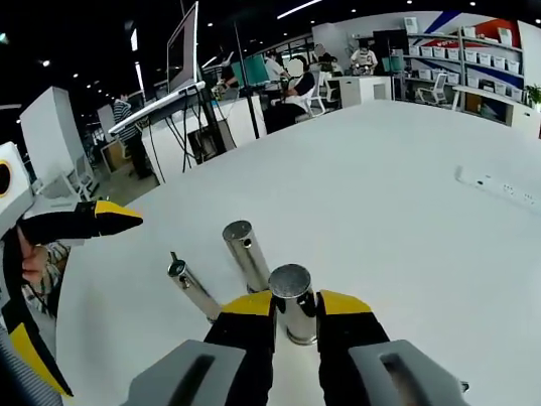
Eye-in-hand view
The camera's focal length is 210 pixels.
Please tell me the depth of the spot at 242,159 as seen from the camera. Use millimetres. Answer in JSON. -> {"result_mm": 418}
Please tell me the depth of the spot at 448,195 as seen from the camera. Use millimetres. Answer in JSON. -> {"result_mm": 193}
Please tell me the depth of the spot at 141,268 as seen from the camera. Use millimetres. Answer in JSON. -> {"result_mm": 210}
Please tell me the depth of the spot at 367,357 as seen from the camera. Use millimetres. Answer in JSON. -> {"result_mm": 47}
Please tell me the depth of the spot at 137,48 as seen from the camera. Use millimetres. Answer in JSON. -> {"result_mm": 3009}
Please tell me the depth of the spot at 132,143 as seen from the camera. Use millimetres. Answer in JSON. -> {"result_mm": 2907}
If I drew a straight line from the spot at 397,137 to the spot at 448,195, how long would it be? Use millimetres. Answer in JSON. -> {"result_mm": 222}
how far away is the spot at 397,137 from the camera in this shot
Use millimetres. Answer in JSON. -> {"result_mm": 369}
